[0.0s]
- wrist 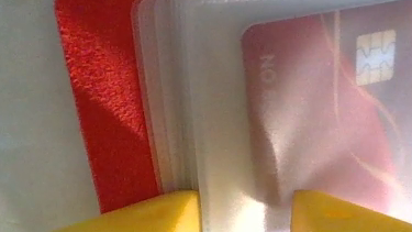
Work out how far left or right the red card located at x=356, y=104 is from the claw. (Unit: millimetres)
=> right by 24 mm
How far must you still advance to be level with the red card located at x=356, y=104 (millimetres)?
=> 7 mm
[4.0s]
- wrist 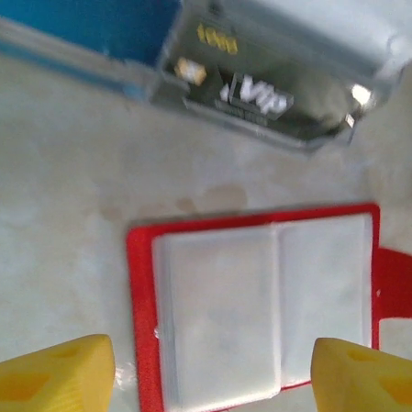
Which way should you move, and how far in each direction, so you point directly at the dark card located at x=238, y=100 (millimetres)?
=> right by 12 mm, then up by 50 mm
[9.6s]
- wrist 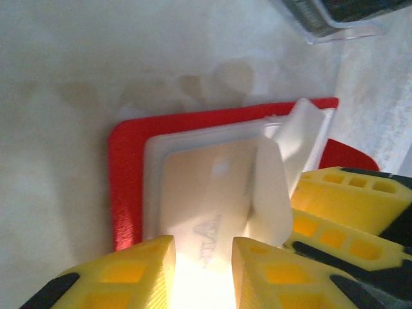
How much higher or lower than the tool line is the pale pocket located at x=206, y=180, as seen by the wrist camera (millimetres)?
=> up by 20 mm
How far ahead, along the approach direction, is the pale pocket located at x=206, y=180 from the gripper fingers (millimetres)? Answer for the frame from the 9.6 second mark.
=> 16 mm
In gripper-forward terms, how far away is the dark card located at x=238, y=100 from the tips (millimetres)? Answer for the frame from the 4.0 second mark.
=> 101 mm
